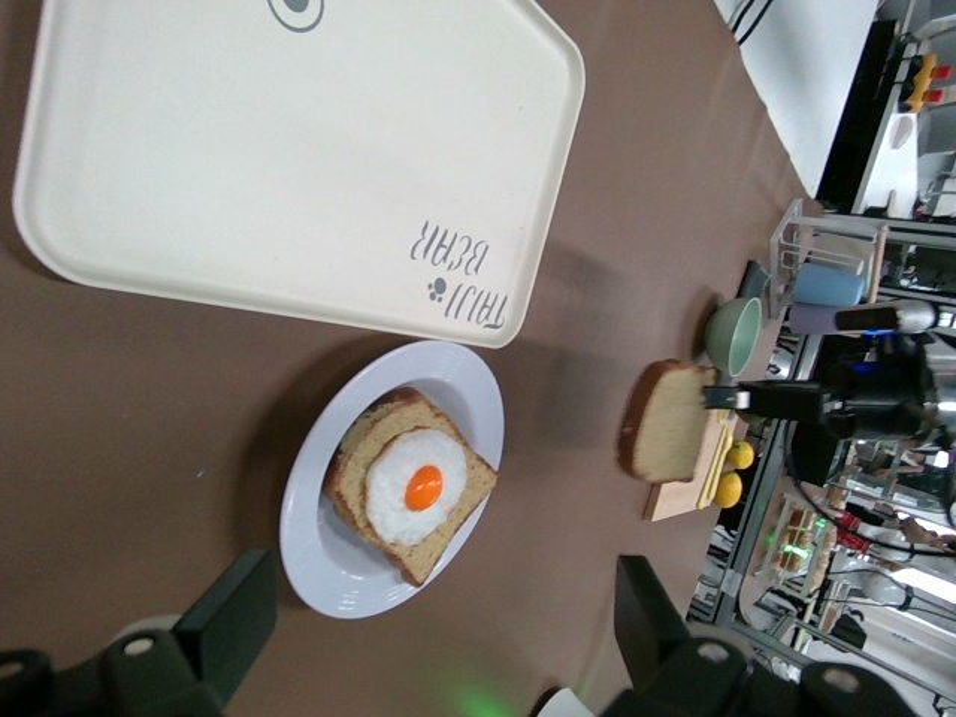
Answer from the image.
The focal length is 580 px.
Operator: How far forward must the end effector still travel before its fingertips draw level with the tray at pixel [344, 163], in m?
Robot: 0.209 meters
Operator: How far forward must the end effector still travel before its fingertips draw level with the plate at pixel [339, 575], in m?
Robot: 0.240 meters
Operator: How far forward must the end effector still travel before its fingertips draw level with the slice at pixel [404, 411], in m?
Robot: 0.254 meters
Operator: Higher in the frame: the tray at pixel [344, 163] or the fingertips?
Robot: The tray at pixel [344, 163]
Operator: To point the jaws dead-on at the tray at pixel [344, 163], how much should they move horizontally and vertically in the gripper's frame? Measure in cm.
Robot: Left by 7.6 centimeters, then up by 16.9 centimeters
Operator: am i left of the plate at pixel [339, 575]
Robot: No
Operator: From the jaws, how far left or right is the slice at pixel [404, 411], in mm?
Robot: Left by 47 millimeters
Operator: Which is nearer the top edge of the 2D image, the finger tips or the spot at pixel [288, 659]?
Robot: The finger tips
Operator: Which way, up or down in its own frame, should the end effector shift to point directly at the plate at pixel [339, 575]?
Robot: Down
